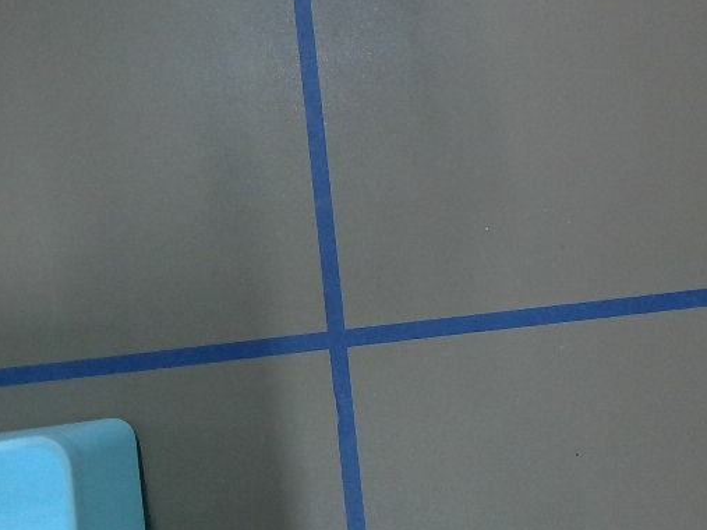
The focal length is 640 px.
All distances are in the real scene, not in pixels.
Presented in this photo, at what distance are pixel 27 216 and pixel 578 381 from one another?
1.102 feet

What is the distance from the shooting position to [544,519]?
1.212 ft

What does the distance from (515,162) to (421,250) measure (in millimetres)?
76

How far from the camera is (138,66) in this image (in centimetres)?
38.3

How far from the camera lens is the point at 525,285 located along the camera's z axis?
1.234ft

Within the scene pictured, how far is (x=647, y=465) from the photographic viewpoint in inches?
14.60

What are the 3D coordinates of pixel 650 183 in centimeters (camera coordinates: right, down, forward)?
(17.5, -4.8, 37.9)

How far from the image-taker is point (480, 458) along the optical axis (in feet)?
1.218

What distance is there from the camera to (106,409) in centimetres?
37.3

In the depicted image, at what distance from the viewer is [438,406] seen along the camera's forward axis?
37.3 cm

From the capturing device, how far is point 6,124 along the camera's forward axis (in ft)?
1.251

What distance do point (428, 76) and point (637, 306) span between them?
0.599 ft

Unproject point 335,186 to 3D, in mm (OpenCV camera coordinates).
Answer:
(-11, -47, 379)

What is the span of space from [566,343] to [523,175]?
0.333ft

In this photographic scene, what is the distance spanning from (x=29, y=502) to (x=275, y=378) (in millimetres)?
154

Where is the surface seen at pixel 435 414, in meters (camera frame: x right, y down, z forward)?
(0.047, 0.086, 0.373)

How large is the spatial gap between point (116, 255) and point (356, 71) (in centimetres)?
17.9

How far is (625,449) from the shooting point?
37.1 centimetres
